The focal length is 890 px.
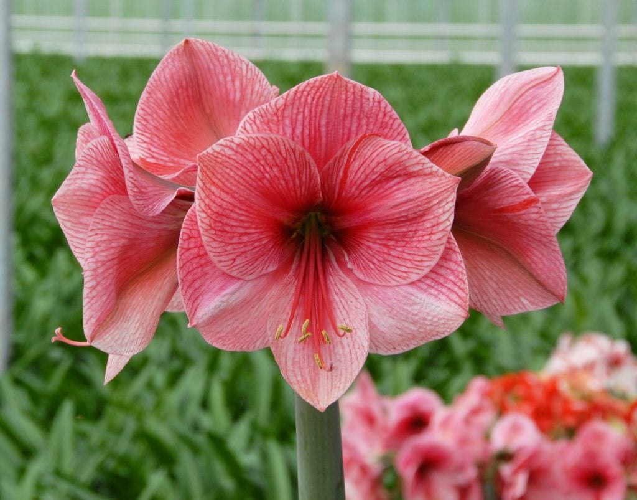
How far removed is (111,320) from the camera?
0.53 meters

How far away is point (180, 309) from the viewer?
573 millimetres

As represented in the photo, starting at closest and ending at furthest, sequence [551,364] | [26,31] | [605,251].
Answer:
[551,364] → [605,251] → [26,31]

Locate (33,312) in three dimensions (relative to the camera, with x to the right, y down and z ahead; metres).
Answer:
(-0.92, 0.20, 2.89)

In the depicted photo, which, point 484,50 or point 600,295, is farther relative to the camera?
point 484,50

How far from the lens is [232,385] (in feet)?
7.95

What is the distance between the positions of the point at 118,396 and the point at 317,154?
1.78 m

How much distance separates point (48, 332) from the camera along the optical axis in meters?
2.86

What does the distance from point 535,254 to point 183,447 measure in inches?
57.9

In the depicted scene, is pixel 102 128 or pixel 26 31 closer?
pixel 102 128

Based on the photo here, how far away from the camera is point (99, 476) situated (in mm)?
1970

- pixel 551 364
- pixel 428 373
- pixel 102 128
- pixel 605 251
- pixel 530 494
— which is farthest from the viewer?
pixel 605 251

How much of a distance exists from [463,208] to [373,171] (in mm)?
68

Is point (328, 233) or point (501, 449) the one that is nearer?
point (328, 233)

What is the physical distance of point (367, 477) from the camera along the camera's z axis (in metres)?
1.39

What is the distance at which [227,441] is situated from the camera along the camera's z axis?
2012 mm

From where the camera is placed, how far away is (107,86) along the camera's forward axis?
9.59m

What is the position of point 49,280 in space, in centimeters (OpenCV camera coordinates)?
(-97, 11, 323)

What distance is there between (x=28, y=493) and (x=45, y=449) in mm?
367

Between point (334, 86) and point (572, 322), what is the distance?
2538 millimetres

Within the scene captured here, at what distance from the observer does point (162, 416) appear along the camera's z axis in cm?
217

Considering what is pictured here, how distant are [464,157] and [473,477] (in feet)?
2.80

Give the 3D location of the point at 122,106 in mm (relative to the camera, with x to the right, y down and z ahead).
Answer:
(-1724, -1257, 7859)
